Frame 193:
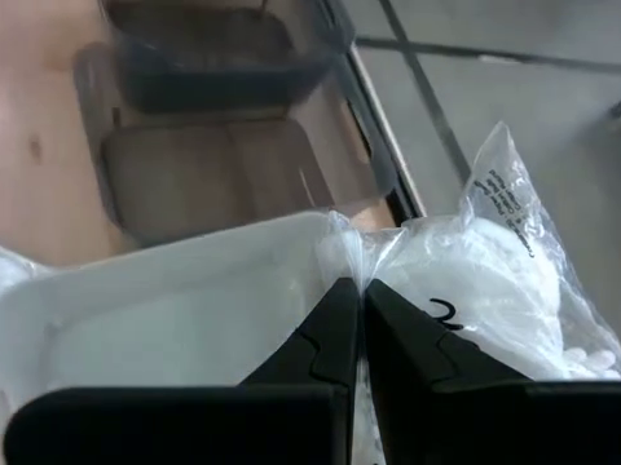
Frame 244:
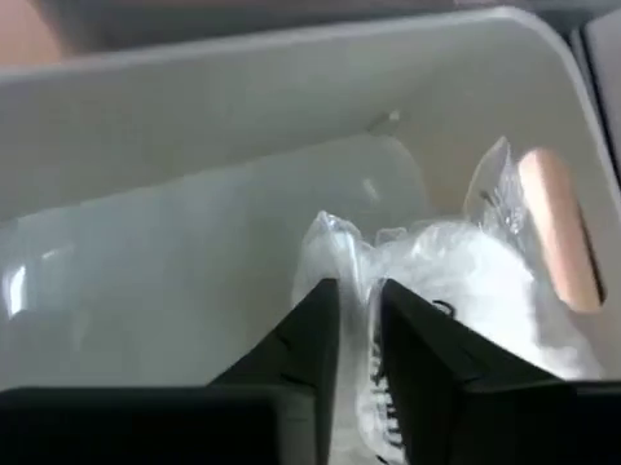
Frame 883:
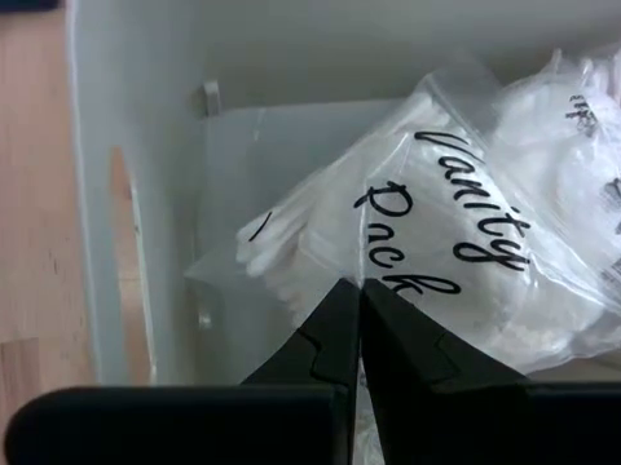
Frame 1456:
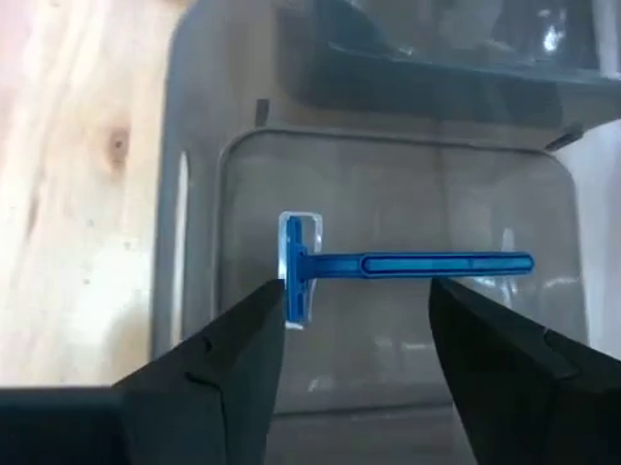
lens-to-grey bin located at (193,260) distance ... 17 centimeters
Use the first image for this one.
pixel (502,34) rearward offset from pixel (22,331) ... 206 centimeters
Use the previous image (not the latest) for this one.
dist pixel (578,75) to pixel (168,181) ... 14 centimeters
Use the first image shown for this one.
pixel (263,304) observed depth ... 31 centimeters
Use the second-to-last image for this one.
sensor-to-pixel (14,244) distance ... 15 centimeters
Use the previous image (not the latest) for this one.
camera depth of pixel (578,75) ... 13 centimeters
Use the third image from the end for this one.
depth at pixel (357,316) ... 10 centimeters
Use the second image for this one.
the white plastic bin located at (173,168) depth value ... 15 centimeters
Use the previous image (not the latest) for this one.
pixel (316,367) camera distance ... 6 centimeters
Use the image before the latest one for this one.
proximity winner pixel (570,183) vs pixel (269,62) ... pixel (570,183)
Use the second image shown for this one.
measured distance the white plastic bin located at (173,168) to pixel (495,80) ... 12 centimeters
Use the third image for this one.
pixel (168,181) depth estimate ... 16 centimeters
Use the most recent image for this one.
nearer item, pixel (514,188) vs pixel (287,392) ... pixel (287,392)
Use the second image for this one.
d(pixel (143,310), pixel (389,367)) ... 9 centimeters
